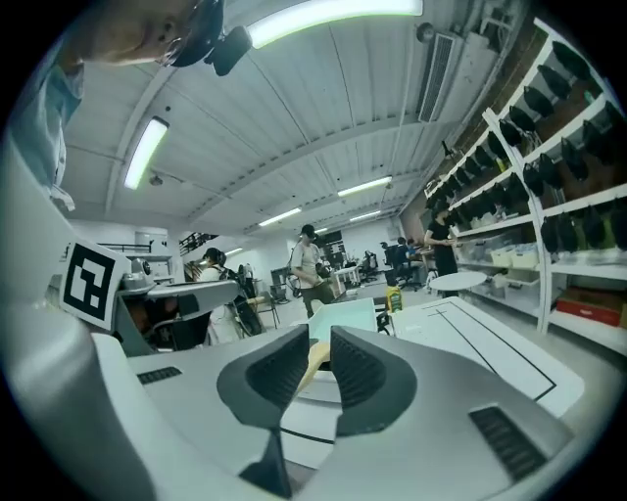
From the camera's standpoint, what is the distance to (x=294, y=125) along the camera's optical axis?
1.708 metres

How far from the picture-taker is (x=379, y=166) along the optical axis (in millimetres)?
3170

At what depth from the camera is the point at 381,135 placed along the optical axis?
2117mm

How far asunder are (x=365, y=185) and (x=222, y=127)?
9.652ft

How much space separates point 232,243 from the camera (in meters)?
4.826

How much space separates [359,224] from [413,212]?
2045 millimetres

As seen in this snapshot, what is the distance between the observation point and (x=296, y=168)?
2732 millimetres

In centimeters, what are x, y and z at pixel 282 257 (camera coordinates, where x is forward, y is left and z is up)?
(521.3, 120.9, -18.8)

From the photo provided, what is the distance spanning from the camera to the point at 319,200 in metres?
4.416

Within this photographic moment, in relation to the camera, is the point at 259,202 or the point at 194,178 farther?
the point at 259,202

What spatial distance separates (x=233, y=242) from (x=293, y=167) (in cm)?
352.6

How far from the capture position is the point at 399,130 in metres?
1.734

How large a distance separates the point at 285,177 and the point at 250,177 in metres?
0.768

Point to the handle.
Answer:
(313,364)

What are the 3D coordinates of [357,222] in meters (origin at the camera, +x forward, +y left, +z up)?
(5.469, -1.560, 1.151)

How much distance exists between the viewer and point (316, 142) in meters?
2.070

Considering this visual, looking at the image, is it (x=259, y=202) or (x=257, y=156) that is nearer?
(x=257, y=156)

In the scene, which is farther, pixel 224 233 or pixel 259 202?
pixel 224 233

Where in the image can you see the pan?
(344,314)
